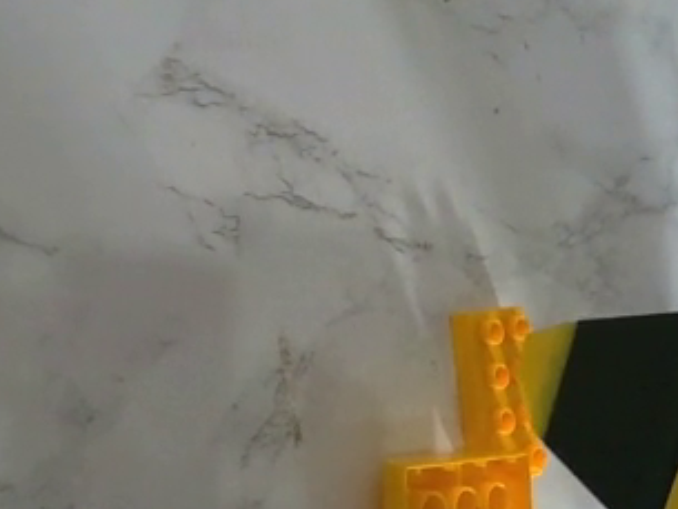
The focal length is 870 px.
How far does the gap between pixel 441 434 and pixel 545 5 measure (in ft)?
0.660

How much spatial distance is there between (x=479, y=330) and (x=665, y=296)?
0.155m

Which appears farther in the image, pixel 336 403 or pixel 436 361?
pixel 436 361

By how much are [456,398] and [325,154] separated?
0.103 metres

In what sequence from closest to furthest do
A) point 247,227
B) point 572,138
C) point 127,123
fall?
point 127,123, point 247,227, point 572,138

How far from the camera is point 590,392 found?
9.66 inches

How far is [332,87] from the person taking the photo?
11.89 inches

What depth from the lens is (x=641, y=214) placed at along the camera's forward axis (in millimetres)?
435

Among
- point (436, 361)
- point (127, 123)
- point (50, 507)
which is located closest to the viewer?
point (50, 507)

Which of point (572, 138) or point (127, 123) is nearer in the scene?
point (127, 123)

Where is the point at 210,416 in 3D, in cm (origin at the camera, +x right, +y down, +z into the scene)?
(-3.8, 4.7, 25.3)

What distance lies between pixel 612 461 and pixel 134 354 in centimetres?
12.9

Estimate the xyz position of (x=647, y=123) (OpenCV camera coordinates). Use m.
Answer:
(0.151, -0.065, 0.450)

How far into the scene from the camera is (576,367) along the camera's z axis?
0.818 ft

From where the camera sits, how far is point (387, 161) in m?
0.317

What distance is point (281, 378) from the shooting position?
0.893 ft

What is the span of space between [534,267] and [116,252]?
194mm

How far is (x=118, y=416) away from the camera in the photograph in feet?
0.762

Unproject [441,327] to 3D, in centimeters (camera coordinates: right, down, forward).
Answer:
(3.6, 2.6, 32.7)

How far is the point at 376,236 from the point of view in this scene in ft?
1.012

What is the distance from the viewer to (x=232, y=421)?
25.8 centimetres

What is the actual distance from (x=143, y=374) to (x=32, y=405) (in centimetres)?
3.4
